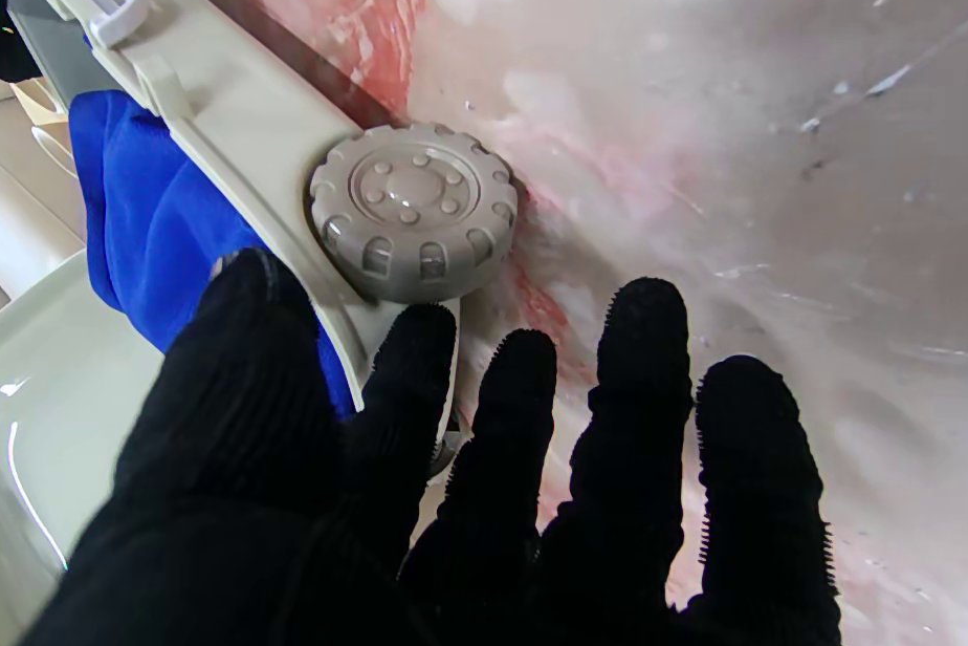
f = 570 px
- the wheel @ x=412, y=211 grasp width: 2.2 inches
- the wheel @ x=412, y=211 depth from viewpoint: 5.9 inches
